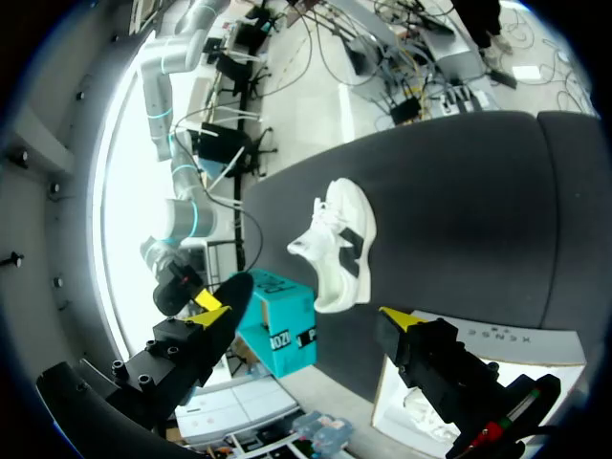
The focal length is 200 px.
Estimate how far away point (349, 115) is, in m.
1.346
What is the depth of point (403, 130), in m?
0.333
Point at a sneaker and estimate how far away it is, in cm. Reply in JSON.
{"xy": [339, 243], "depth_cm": 39.6}
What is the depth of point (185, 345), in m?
0.067
